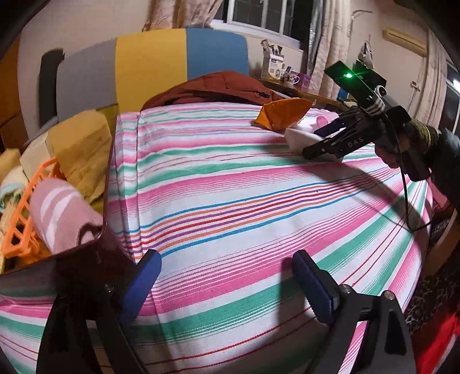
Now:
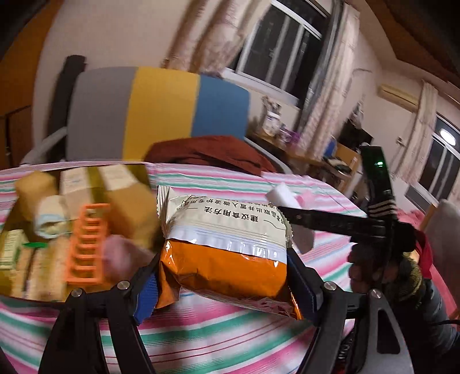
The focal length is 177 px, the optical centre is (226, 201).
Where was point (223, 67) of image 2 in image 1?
[210, 18]
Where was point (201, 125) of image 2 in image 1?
[197, 75]
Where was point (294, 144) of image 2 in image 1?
[305, 87]
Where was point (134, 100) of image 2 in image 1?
[119, 67]
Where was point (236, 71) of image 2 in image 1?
[226, 21]
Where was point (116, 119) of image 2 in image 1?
[104, 90]
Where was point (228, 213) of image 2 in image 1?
moved
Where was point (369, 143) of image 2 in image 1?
[383, 86]
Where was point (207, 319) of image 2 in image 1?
[183, 304]
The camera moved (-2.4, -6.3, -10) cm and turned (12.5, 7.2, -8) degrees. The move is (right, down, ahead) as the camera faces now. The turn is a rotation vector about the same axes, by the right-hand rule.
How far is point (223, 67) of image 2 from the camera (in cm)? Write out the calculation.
Match in image 1: (210, 18)
Lens distortion: too large to triangulate
Estimated depth ~ 94.2 cm
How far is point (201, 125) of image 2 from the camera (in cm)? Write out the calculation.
Match in image 1: (197, 75)
Lens distortion: too large to triangulate
Estimated depth ~ 96.3 cm
